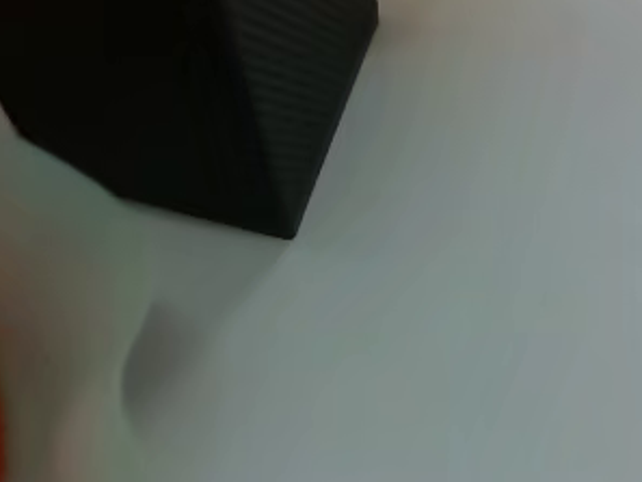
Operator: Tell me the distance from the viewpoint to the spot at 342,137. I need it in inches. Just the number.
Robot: 13.3
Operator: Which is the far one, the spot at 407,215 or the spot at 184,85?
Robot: spot at 407,215
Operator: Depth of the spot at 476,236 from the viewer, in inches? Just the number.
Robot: 12.6
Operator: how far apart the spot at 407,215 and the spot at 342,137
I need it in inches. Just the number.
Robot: 1.1
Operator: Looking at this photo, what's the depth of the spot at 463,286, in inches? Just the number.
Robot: 12.4
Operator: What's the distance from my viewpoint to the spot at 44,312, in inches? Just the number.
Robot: 11.2
